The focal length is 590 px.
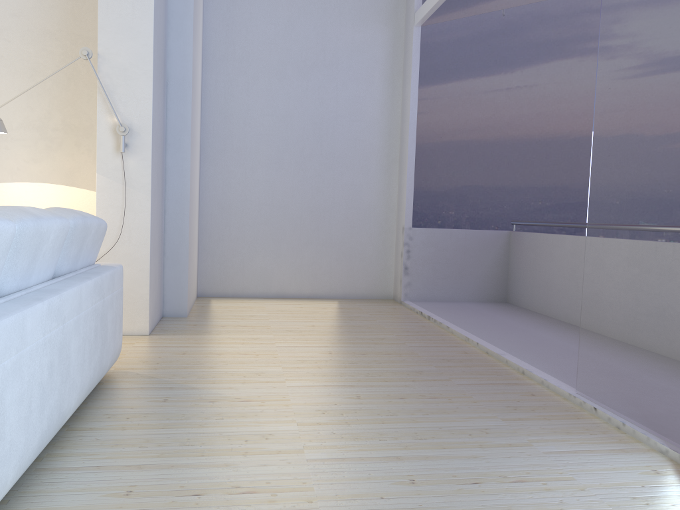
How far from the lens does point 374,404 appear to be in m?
2.74

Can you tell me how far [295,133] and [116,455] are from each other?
4370 millimetres

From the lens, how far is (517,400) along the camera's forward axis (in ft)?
9.46

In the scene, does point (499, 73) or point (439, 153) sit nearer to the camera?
point (499, 73)

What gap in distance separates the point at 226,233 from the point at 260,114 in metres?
1.24

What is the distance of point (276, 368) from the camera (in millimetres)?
3308

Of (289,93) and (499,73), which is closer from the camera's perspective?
(289,93)

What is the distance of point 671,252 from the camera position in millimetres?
2293

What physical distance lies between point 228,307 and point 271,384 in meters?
2.42

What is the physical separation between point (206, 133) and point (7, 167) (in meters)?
1.90

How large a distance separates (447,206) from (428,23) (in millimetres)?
3240

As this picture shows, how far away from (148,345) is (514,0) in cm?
797

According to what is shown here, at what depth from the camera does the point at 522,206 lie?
8.61 m

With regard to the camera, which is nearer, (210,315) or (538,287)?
(210,315)

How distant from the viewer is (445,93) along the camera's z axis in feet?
30.8

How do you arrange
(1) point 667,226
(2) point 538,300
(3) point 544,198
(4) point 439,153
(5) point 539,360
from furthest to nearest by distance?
(4) point 439,153
(3) point 544,198
(2) point 538,300
(5) point 539,360
(1) point 667,226

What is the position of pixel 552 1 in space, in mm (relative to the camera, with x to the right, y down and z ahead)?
(2973, -3549, 8251)

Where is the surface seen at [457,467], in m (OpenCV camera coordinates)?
(0.42, 0.75, 2.07)

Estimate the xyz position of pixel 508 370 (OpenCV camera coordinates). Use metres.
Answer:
(0.99, 0.68, 3.46)

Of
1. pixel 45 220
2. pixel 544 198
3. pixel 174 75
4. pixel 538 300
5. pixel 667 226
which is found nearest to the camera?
pixel 45 220

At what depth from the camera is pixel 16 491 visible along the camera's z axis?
1.78 meters

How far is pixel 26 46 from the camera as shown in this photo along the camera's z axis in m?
4.42

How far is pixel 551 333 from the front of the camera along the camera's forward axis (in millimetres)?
4464
